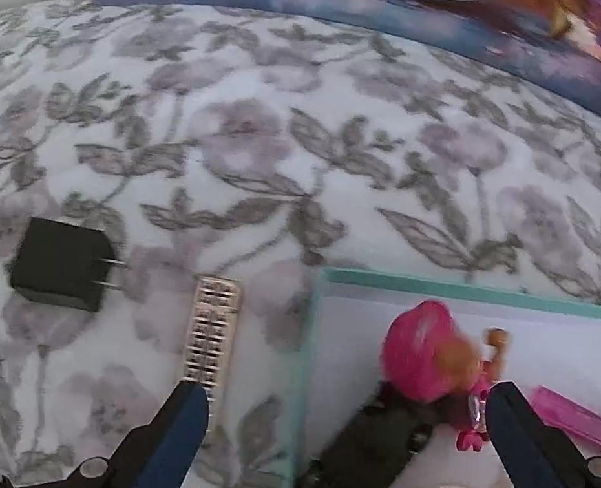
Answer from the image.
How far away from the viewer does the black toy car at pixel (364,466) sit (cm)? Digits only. 14.6
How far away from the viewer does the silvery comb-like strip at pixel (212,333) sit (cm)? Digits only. 18.0
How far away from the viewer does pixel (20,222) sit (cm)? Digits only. 21.5
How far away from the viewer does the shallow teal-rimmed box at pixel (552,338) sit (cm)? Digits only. 20.0
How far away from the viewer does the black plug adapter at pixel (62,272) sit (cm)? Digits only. 17.6
